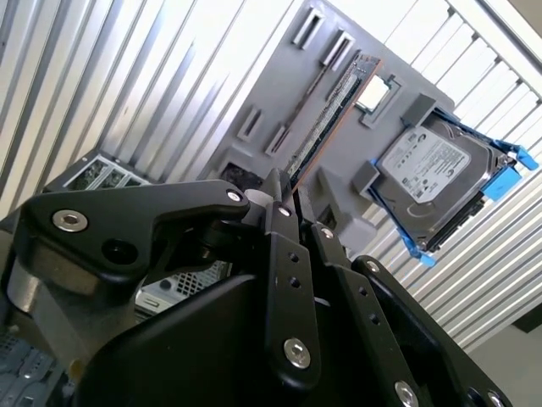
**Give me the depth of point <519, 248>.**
0.488 metres

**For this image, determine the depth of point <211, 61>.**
0.351 metres

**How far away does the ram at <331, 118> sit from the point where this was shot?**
0.143 metres

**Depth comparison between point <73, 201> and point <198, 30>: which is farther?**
Point <198, 30>

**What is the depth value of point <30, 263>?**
0.064 metres

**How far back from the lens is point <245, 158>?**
0.395 metres

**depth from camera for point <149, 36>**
0.339 metres

